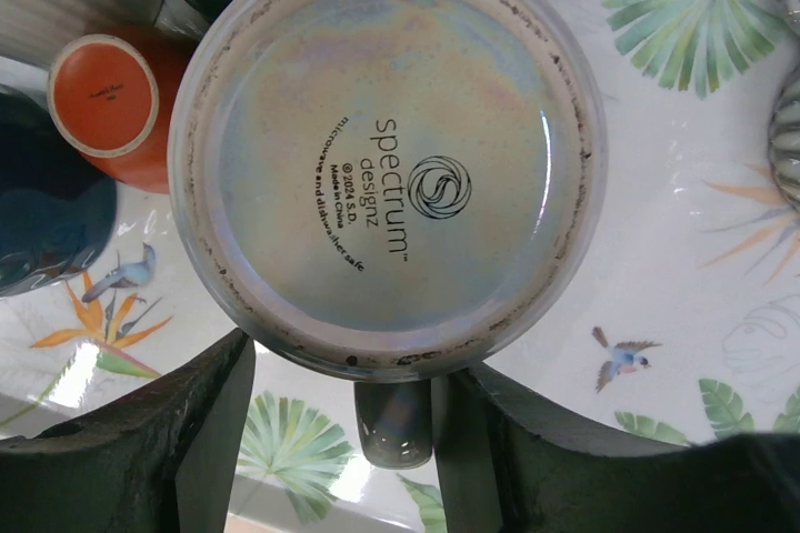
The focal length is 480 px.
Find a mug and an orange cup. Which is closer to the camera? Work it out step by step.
Mug: pixel (386, 138), depth ≈ 9.0 cm
Orange cup: pixel (118, 69), depth ≈ 15.0 cm
Compare the depths: 9.0 < 15.0
Closer: mug
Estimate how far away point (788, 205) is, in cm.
19.8
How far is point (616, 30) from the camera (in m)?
0.188
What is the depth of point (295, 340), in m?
0.098
